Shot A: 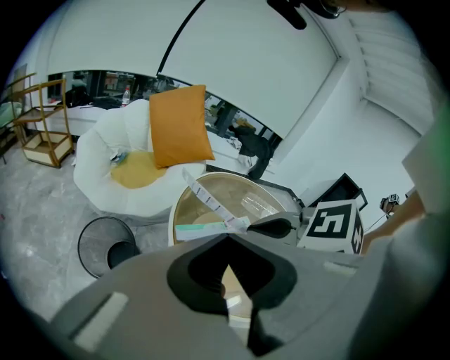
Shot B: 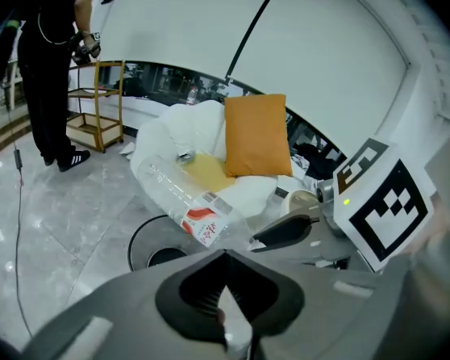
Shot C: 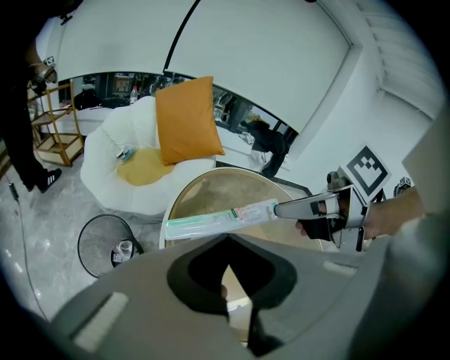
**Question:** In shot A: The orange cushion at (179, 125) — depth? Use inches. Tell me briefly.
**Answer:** It's roughly 21.7 inches from the lens.

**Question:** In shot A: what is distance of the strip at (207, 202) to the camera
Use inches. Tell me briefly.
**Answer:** It's roughly 9.6 inches from the lens.

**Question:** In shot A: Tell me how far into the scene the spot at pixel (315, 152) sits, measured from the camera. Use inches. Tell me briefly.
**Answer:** Its depth is about 58.3 inches.

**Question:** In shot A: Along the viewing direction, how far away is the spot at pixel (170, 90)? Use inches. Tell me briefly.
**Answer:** It's about 20.6 inches away.

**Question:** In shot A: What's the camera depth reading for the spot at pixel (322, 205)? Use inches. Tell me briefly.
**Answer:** That's 4.9 inches.

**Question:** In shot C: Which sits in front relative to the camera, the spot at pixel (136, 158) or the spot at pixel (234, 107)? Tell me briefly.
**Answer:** The spot at pixel (136, 158) is nearer the lens.

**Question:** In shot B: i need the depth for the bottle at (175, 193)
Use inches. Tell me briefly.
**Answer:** Maybe 6.0 inches.

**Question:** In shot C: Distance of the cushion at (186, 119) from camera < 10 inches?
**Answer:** no

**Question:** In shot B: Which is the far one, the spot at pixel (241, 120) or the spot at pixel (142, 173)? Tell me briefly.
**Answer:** The spot at pixel (241, 120), it's more distant.

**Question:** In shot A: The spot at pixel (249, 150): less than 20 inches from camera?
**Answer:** no

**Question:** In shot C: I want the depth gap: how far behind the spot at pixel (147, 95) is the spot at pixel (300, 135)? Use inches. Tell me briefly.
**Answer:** by 24.9 inches

